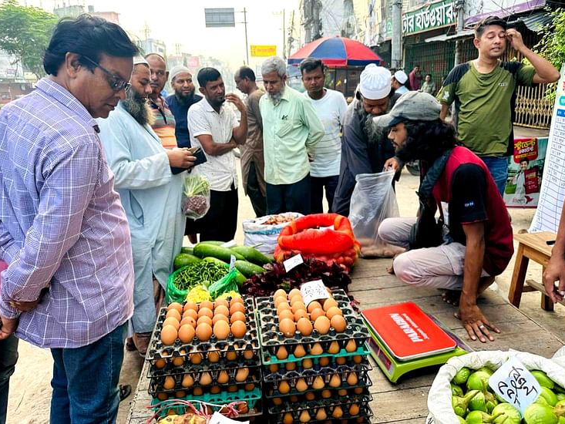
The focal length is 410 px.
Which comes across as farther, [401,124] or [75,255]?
[401,124]

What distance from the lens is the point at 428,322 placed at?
2.07 meters

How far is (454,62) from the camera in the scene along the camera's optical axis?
39.8 feet

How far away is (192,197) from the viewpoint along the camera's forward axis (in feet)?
9.34

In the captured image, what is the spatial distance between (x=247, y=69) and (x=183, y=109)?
49.1 inches

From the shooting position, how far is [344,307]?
1803 mm

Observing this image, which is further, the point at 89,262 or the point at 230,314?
the point at 230,314

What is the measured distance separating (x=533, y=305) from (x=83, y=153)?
3.81m

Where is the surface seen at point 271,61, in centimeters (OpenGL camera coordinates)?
(-11, 147, -395)

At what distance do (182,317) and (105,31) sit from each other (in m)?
1.15

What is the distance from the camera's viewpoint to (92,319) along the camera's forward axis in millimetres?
1476

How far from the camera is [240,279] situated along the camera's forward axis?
108 inches

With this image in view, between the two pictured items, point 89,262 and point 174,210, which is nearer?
point 89,262

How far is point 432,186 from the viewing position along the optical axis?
7.56 ft

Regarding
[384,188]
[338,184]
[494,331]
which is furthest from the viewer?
[338,184]

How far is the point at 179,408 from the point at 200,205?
1.59 meters

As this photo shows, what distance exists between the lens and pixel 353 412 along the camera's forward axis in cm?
162

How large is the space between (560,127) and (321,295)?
3.34 metres

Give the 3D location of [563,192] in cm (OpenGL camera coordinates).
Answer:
(256, 18, -371)

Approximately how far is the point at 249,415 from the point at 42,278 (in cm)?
91

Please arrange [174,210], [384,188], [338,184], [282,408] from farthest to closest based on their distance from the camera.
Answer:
[338,184]
[384,188]
[174,210]
[282,408]

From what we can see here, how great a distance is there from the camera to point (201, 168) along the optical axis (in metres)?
3.78

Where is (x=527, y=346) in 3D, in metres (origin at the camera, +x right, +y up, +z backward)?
(1.25, -0.69, -2.09)
